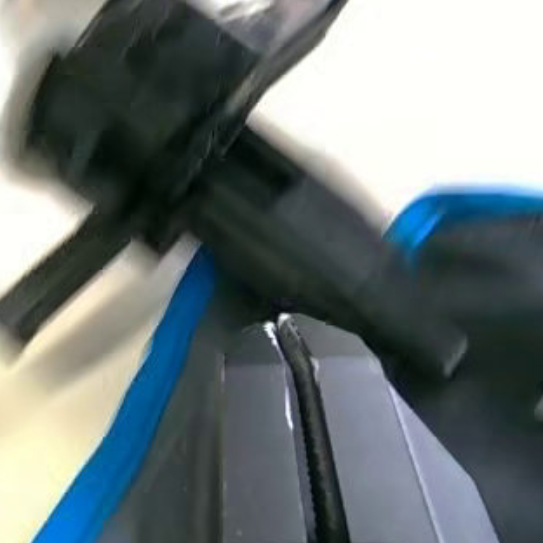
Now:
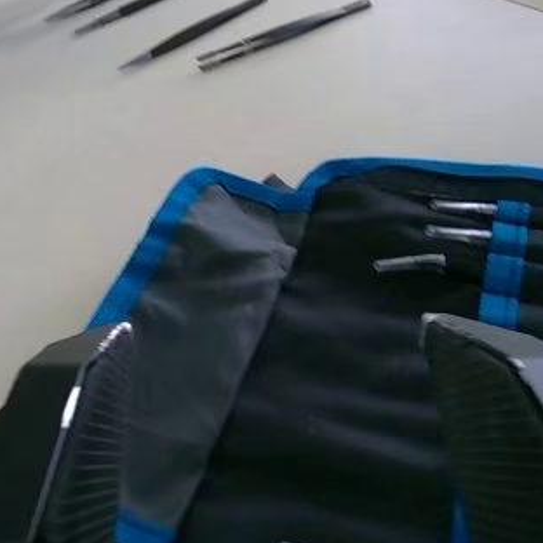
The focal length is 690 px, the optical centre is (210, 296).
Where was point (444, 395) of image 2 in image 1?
on the gripper
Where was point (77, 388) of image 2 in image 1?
on the gripper
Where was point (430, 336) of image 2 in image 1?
on the gripper
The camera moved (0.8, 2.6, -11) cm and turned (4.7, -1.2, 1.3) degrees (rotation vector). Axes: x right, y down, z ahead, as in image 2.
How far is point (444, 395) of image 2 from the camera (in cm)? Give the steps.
In image 1: it moves with the camera, so can't triangulate
Depth by eye: about 9.9 cm
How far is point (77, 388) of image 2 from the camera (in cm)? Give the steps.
In image 1: it moves with the camera, so can't triangulate
Depth by eye: about 7.5 cm
